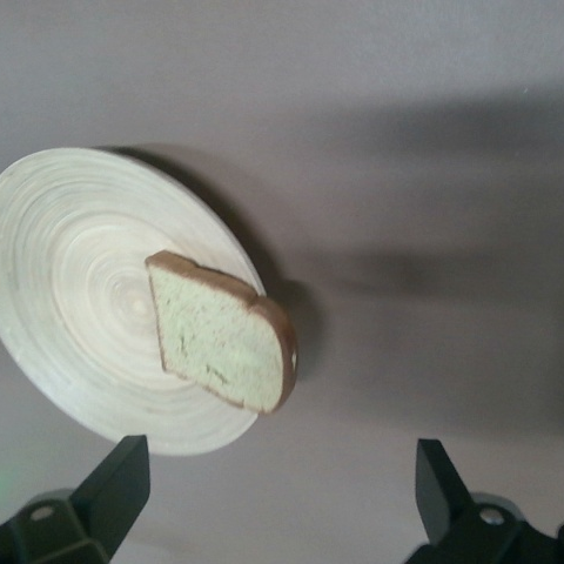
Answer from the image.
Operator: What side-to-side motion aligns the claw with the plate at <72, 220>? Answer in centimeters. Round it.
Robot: Left by 20 cm.
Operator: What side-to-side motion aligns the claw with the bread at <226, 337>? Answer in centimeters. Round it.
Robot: Left by 6 cm.
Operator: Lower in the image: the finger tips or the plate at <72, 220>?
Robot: The finger tips.
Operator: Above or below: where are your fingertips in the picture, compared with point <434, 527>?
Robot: Above.
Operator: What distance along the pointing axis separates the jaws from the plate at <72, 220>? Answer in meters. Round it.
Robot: About 0.25 m.
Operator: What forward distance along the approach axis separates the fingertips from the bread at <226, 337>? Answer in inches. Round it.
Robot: About 8 in.
